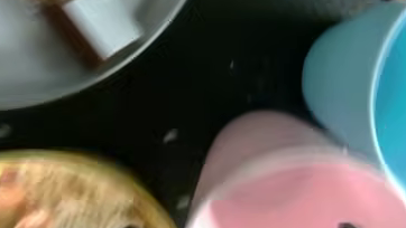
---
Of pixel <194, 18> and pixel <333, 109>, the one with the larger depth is pixel <194, 18>.
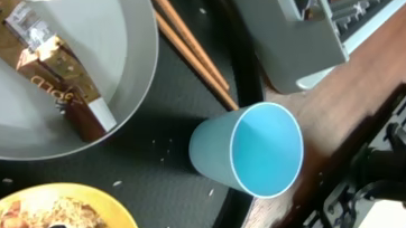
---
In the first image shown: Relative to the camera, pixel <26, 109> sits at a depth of 17.8 cm.
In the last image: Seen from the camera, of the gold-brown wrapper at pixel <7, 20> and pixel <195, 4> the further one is pixel <195, 4>.
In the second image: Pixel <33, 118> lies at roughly 28.2 cm from the camera.
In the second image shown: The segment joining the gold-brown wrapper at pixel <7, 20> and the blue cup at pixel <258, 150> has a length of 22.2 cm.
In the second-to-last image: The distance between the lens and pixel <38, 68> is 16.6 cm.
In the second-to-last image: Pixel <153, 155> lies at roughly 18.7 cm from the camera.
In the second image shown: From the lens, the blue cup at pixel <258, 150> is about 33.6 cm away.
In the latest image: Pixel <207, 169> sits 32.3 cm from the camera.
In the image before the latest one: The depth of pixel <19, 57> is 16.8 cm.
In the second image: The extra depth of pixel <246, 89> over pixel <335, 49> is 6.4 cm.
